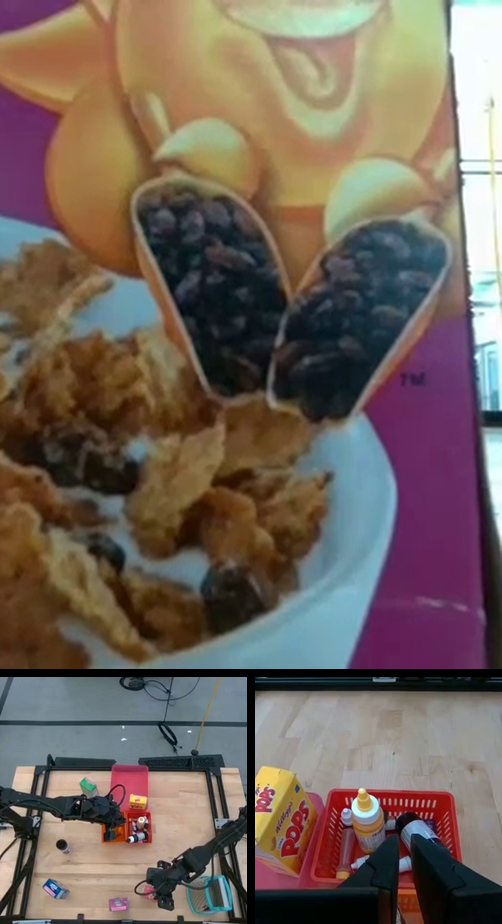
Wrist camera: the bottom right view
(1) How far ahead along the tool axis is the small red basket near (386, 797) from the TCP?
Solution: 6.5 in.
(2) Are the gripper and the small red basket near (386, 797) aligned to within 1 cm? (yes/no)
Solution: No.
